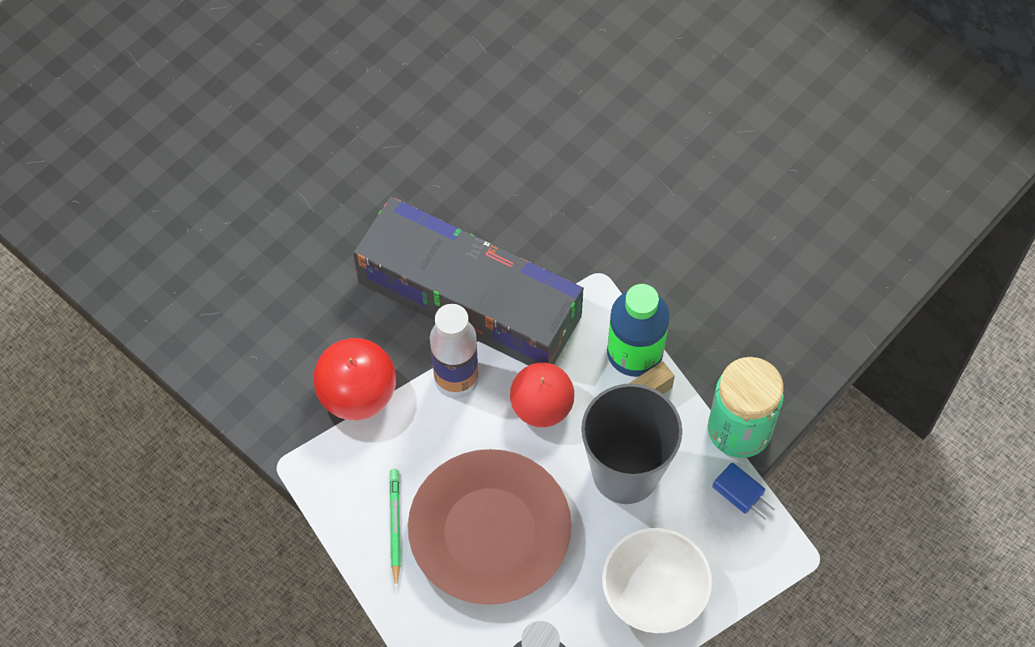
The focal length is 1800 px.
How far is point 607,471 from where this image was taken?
1589mm

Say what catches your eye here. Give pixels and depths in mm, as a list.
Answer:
- bottle (637, 331): 1666 mm
- jar (745, 407): 1613 mm

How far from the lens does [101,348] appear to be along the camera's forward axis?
2697mm

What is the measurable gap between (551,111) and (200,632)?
1025mm

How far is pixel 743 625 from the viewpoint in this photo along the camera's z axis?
98.77 inches

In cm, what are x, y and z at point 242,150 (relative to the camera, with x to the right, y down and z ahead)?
(-28.4, -17.9, 185.7)

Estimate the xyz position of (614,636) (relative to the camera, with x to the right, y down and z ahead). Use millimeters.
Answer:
(89, 285, 1631)

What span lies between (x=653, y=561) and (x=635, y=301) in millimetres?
241

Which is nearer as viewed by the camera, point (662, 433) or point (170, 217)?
point (662, 433)

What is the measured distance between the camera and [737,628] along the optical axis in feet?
8.22

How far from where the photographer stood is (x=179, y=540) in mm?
2565

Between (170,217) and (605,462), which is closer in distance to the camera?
(605,462)

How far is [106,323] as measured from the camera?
1.77 meters

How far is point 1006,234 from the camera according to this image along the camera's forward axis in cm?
210.3

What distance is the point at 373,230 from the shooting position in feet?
5.71

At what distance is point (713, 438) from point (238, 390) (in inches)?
18.11

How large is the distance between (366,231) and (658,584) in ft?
1.53
